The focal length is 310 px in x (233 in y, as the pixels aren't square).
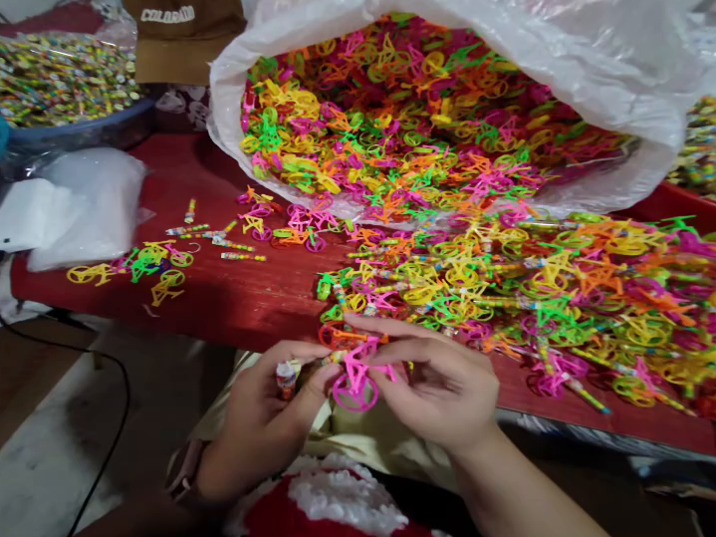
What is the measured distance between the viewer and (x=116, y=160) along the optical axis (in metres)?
0.42

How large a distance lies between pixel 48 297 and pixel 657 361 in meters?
0.76

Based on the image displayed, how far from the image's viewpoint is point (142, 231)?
40.7cm

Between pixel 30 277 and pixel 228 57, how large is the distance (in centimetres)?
44.1

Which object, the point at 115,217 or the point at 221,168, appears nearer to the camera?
the point at 115,217

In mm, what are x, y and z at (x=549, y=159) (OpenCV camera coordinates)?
(296, -231, 548)

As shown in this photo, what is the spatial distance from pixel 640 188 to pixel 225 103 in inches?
21.88

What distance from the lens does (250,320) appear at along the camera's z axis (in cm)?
38.6

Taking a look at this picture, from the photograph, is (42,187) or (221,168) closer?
(42,187)

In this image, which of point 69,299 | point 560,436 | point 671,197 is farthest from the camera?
point 560,436

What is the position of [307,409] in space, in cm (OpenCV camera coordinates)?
(-3.7, 13.0, 22.3)

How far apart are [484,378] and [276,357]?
0.452 feet

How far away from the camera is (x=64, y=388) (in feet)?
2.47

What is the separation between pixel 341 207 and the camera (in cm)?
48.6

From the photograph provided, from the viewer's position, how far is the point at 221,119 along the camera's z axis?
379 millimetres

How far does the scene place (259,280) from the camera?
1.371 ft

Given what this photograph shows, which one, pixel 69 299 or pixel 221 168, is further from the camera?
pixel 221 168

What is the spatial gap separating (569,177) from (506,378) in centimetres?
41.2

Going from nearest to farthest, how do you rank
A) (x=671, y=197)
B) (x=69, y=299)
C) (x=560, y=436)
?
(x=69, y=299) < (x=671, y=197) < (x=560, y=436)

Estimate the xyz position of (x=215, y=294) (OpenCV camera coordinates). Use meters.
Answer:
(-0.190, 0.045, 0.389)

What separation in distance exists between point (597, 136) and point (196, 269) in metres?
0.61

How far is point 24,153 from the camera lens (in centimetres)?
40.2

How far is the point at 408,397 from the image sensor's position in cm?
22.8
